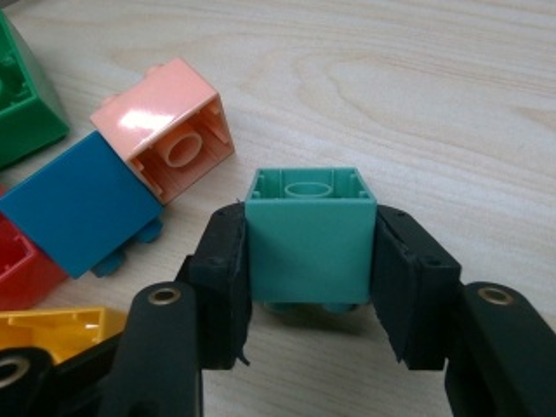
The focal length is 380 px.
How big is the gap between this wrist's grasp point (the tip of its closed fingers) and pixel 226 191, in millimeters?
32

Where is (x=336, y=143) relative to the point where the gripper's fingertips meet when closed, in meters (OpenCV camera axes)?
(0.012, -0.029, 0.020)

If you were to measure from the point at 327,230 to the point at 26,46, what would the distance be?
141mm

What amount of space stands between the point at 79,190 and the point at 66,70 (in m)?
0.079

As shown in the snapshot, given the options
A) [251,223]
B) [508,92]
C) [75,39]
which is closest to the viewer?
[251,223]

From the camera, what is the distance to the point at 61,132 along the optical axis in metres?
0.132

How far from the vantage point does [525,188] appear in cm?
12.3

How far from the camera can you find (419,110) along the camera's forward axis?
0.448 feet

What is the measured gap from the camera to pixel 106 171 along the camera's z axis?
0.335 ft

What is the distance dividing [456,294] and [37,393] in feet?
0.209

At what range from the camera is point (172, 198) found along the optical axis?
12.7cm

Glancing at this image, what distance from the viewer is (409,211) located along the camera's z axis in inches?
4.81

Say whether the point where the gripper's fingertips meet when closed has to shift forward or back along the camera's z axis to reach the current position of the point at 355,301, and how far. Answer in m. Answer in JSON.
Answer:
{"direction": "back", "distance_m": 0.025}

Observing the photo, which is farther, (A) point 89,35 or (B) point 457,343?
(A) point 89,35

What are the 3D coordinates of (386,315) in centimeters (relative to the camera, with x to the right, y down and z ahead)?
(2.2, 2.2, 7.8)

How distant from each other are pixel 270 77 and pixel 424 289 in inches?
4.22

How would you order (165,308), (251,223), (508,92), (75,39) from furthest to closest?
(75,39)
(508,92)
(251,223)
(165,308)

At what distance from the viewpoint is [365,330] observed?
109 mm

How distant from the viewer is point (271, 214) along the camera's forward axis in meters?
0.081

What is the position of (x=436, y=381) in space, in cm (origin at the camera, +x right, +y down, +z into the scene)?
(4.3, 4.7, 10.3)

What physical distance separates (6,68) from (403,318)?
15.1 centimetres

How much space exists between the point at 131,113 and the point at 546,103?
141mm

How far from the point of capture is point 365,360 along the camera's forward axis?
10.6 centimetres

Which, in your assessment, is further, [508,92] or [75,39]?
[75,39]

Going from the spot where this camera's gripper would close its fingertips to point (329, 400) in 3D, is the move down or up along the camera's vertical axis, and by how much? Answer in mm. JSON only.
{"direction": "down", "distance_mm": 46}

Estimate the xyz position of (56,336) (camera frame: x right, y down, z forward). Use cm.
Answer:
(-5.7, 3.3, 9.5)

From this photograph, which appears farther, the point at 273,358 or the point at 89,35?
the point at 89,35
